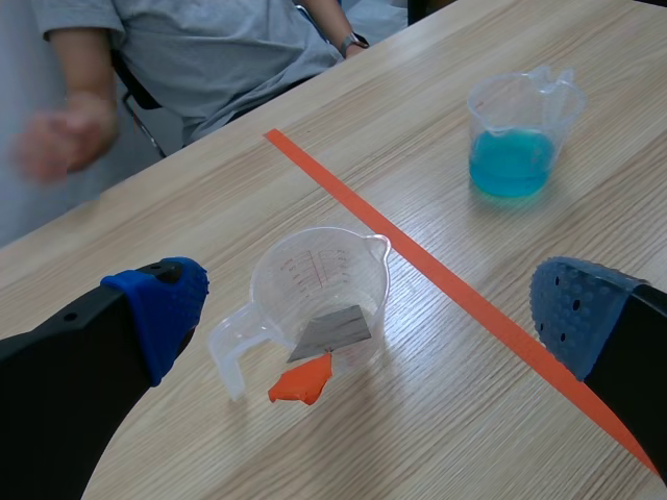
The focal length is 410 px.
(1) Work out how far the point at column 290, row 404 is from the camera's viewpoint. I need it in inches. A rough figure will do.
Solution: 12 inches
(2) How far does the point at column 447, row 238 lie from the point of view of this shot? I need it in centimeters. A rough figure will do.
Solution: 38 centimeters
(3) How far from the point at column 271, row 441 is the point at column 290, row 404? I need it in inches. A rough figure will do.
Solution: 1 inch
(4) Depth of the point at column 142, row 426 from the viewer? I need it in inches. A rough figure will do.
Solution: 13 inches
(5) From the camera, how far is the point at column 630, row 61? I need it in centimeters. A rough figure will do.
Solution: 50 centimeters
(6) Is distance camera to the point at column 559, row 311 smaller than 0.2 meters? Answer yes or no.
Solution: Yes
